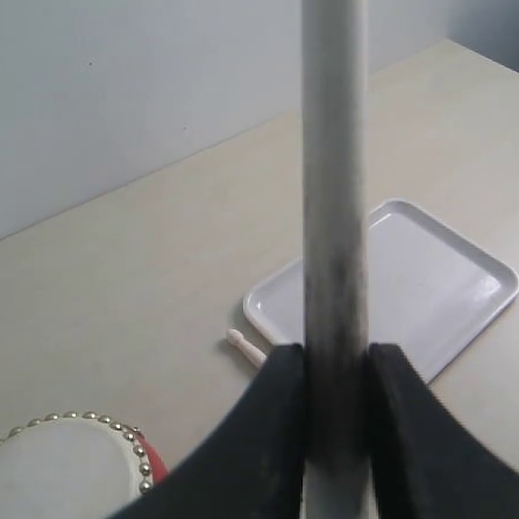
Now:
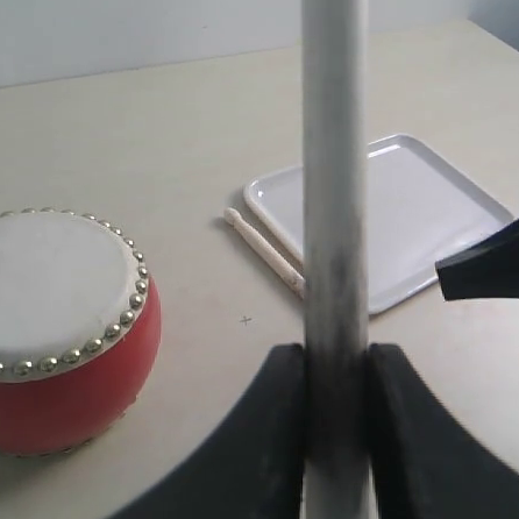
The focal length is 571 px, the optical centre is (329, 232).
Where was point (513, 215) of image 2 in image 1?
[510, 269]
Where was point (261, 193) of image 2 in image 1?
[260, 305]
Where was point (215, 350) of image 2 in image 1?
hidden
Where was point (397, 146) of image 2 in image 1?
[389, 214]
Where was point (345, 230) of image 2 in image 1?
moved
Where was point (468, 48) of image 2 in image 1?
[451, 75]
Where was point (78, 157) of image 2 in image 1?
[82, 299]
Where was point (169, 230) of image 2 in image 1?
[176, 365]
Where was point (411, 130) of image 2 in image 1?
[402, 194]
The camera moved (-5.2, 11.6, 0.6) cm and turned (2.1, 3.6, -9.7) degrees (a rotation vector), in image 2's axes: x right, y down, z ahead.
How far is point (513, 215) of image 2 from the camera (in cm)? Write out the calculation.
Same point in image 1: (510, 269)
Lens distortion: small
With the camera's turn undone = (510, 269) rotated by (-2.1, -3.6, 9.7) degrees = (462, 316)
Disparity in y = 316 − 215 = 101 px
Pixels from centre = 316 − 232 = 84 px
Depth = (focal length × move down − pixels from centre × move ahead) / disparity = (571 × 11.6 − 84 × 0.6) / 101 = (6623.6 − 50.4) / 101 = 6573.2 / 101 = 65.1 cm
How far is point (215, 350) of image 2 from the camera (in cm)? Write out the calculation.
Same point in image 1: hidden, so can't triangulate
Estimated depth ≈ 43.7 cm
